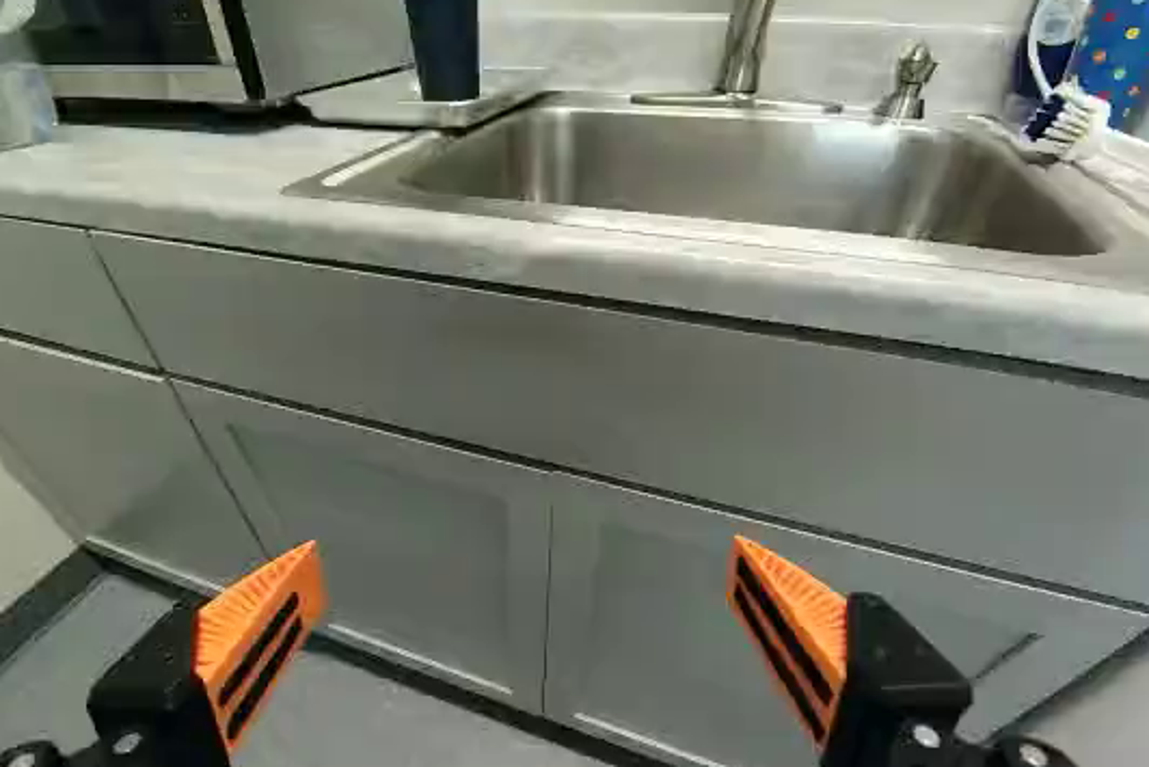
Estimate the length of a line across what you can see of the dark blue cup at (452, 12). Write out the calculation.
True size ≈ 7.6 cm
Edges: (409, 14), (478, 12)
Size in the image = √((478 − 409)² + (14 − 12)²) = 69 px
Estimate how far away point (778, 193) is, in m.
0.660
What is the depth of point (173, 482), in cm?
75.5
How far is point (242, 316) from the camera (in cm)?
45.9
